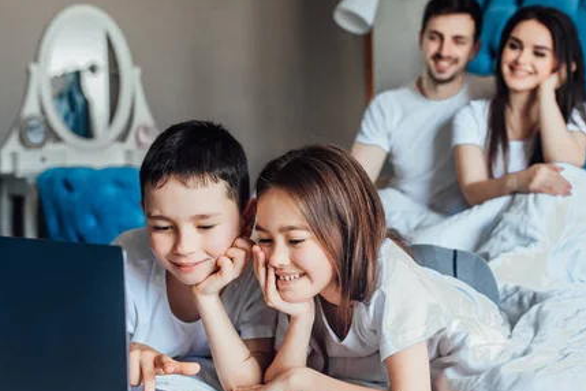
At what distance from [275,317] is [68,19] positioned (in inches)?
105

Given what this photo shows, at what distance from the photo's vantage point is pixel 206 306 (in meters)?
1.21

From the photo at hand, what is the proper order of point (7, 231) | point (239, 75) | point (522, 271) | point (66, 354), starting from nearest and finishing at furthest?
point (66, 354) < point (522, 271) < point (7, 231) < point (239, 75)

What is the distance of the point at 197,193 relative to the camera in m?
1.21

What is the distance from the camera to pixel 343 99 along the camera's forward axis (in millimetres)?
4609

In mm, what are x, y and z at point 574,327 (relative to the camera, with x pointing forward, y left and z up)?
(1379, -469, -219)

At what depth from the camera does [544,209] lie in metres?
1.88

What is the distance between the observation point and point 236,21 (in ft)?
13.8

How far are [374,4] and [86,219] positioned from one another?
127 centimetres

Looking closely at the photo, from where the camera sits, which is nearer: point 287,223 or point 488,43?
point 287,223

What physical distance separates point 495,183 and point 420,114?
16.8 inches

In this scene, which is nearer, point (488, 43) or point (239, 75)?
point (488, 43)

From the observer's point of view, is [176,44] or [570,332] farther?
[176,44]

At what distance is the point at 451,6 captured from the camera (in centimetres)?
238

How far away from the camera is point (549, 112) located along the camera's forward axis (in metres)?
2.08

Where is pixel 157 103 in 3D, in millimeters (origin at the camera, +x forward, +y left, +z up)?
(3963, 641, 437)

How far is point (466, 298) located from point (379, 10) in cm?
188

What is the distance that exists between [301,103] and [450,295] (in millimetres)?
3224

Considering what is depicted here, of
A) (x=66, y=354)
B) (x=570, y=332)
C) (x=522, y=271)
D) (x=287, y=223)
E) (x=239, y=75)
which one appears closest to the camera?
(x=66, y=354)

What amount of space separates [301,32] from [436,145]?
2.22m

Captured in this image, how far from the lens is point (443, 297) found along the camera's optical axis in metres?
1.27

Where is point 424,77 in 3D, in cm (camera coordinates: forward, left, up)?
(244, -38, 35)

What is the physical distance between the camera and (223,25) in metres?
4.17
